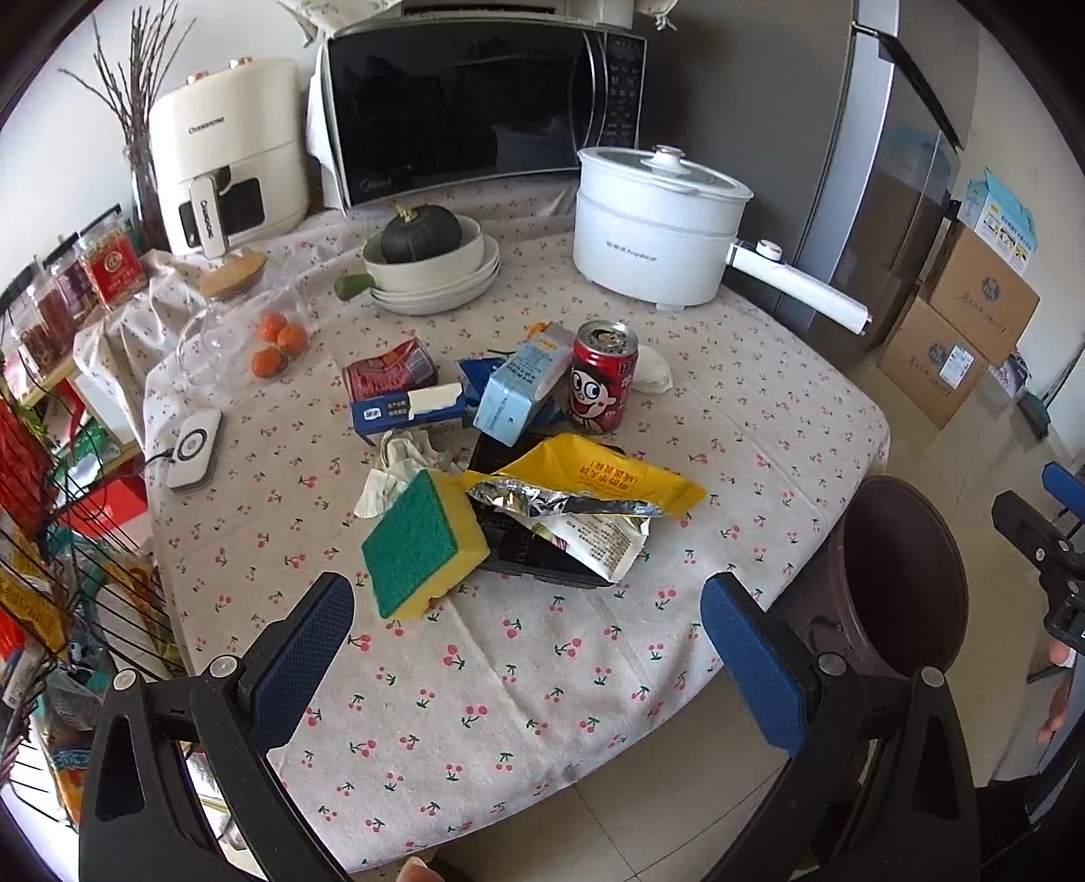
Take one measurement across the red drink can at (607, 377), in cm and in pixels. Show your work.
Actual size ≈ 4.9 cm
Edge pixels: (570, 371), (632, 382)
Apparent size = √((632 - 570)² + (382 - 371)²) = 63 px
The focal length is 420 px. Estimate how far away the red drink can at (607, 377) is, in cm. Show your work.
Depth = focal length × actual size / apparent size = 420 × 4.9 / 63 = 32.7 cm
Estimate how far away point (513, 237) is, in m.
0.597
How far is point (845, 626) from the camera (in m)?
0.283
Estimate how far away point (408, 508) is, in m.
0.245
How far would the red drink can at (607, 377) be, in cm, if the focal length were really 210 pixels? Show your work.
Depth = focal length × actual size / apparent size = 210 × 4.9 / 63 = 16.3 cm
